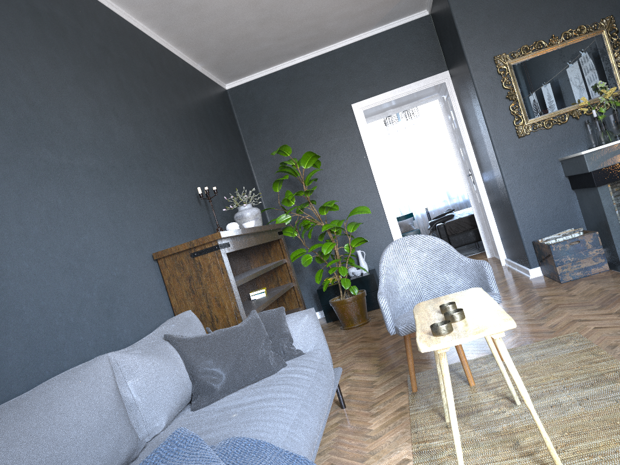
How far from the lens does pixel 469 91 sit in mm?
5201

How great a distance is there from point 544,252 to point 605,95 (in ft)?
4.96

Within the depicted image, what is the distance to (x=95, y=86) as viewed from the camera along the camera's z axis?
325 centimetres

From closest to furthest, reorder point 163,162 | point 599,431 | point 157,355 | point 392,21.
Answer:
point 599,431 → point 157,355 → point 163,162 → point 392,21

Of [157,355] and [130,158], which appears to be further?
[130,158]

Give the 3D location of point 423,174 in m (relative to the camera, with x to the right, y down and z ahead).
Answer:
(2.23, -1.32, 10.54)

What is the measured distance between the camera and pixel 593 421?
6.63 ft

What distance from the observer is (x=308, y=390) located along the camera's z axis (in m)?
2.30

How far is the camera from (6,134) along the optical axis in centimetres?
233

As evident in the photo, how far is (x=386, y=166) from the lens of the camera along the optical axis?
10.6 meters

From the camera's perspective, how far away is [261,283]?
5.08 meters

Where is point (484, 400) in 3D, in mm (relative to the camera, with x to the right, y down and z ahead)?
(818, 749, 2523)

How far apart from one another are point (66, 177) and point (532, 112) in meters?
3.96

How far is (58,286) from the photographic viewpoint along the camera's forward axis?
92.7 inches

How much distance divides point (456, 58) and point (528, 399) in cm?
436

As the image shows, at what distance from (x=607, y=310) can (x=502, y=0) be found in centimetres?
302

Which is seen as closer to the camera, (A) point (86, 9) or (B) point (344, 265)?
(A) point (86, 9)

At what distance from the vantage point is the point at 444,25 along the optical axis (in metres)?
5.42

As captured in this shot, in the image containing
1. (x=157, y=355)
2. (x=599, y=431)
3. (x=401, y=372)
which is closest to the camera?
(x=599, y=431)

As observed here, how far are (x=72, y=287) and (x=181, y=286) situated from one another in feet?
2.92

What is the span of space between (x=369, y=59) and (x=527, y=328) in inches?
152

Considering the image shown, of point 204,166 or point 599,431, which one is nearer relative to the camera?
point 599,431

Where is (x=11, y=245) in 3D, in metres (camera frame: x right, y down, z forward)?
(-1.20, 0.02, 2.15)
